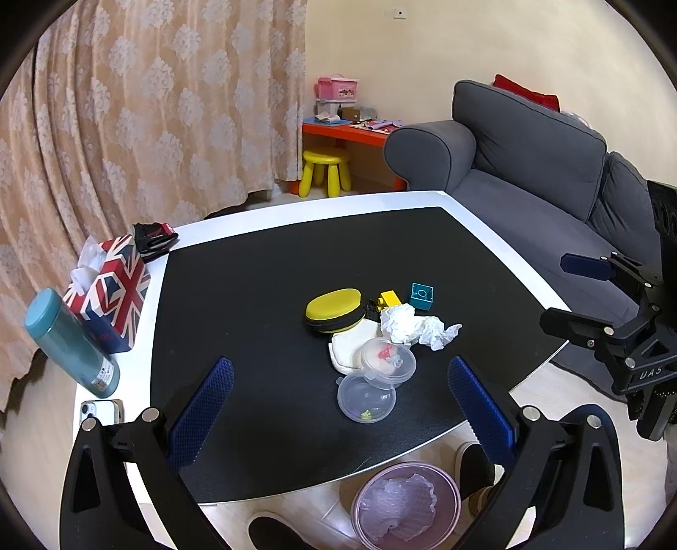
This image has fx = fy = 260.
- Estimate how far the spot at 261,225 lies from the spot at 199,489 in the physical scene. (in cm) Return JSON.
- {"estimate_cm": 47.3}
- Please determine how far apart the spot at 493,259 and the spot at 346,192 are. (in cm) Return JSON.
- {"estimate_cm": 128.9}
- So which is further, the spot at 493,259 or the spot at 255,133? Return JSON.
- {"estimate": "spot at 255,133"}
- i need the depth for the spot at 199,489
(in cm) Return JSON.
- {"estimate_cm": 17.6}
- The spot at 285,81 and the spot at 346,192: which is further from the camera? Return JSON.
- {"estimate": "spot at 346,192"}
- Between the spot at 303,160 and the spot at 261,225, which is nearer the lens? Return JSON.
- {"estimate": "spot at 261,225"}
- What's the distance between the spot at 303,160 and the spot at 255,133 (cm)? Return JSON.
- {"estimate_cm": 39.3}
